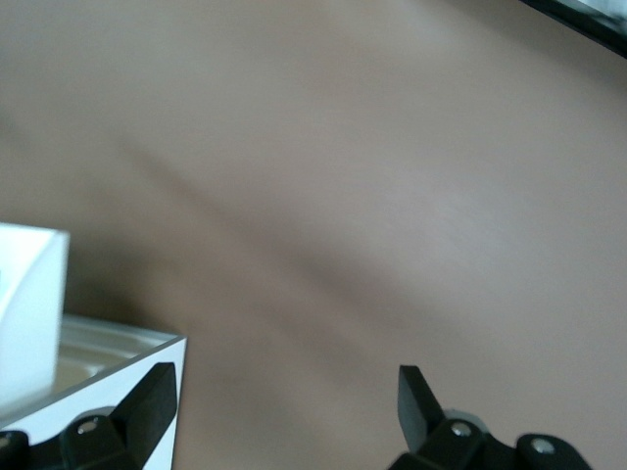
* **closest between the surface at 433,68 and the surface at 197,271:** The surface at 433,68.
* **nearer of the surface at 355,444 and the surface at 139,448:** The surface at 139,448.
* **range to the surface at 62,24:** 57.5 centimetres.
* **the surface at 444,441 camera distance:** 10.0 centimetres.
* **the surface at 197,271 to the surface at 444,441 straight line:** 48.0 centimetres.
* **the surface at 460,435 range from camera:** 10.1 centimetres.
